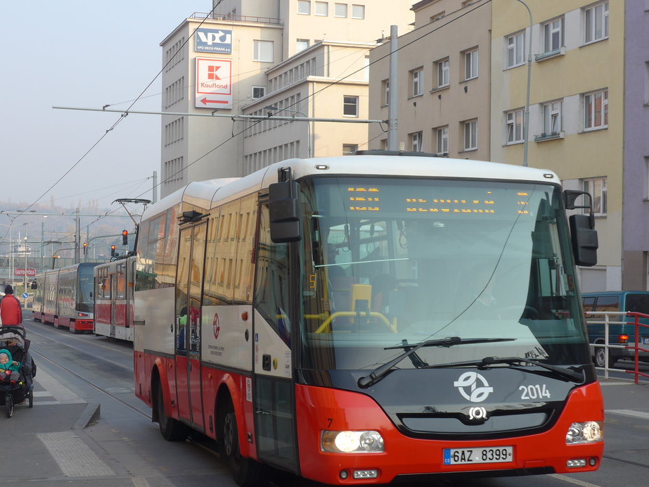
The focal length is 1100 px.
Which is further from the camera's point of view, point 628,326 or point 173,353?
point 628,326

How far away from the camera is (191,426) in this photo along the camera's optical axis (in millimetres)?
11015

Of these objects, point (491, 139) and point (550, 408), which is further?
point (491, 139)

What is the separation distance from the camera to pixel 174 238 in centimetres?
1233

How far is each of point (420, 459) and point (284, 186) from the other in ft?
6.75

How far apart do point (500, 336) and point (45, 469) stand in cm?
494

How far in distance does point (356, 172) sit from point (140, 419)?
8.38 metres

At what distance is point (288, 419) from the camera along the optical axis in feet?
25.2

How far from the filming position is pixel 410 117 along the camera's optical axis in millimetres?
52102

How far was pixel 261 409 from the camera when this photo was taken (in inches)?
328

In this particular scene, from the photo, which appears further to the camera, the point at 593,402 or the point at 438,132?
the point at 438,132

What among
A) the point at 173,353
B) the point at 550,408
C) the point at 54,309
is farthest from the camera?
the point at 54,309

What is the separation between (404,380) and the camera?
23.7ft

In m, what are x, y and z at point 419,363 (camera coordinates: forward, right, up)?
(7.29, 0.63, -0.80)

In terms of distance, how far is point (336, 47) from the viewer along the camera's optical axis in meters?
77.3

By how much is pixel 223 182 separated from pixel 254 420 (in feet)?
10.4

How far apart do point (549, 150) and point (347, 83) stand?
1472 inches

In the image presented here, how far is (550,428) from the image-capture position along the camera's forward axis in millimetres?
7401

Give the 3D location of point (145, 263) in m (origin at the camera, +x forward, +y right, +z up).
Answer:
(14.10, -2.28, -0.26)

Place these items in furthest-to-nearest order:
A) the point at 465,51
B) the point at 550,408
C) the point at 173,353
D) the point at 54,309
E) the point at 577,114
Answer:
the point at 54,309, the point at 465,51, the point at 577,114, the point at 173,353, the point at 550,408

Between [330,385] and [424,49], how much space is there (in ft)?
148

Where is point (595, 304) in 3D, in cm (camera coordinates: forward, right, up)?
(2752, 687, -154)

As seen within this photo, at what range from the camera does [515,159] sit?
4327 cm
